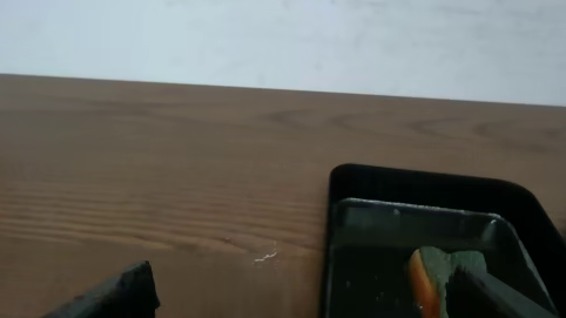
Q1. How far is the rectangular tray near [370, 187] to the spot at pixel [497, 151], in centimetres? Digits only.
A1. 22

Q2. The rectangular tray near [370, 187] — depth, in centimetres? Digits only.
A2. 36

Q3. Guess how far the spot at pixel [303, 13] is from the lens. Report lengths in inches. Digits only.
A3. 21

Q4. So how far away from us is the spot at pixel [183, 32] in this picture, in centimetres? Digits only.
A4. 55

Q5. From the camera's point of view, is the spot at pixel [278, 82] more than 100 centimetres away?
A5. no

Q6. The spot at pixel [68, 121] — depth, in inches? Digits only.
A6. 20

